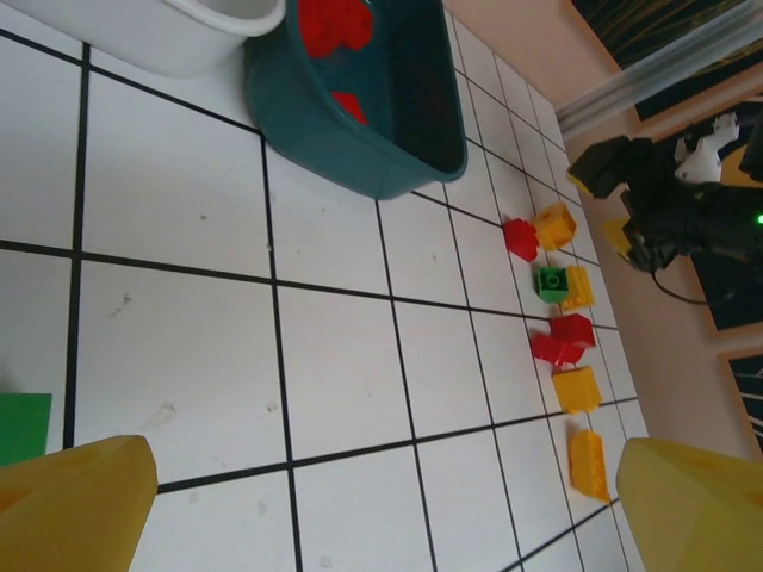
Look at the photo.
To put the white tub at (175, 38) dead centre, is aiming the camera a bit more to the right the correct fix? -> no
If you stood in front of the camera, facing it, which way, left or right, would you turn your head to look straight at the yellow lego at (554, 225)? -> left
What sign is the yellow lego at (554, 225)'s horizontal offset from centre if leftward counts as positive, positive or negative? -> negative
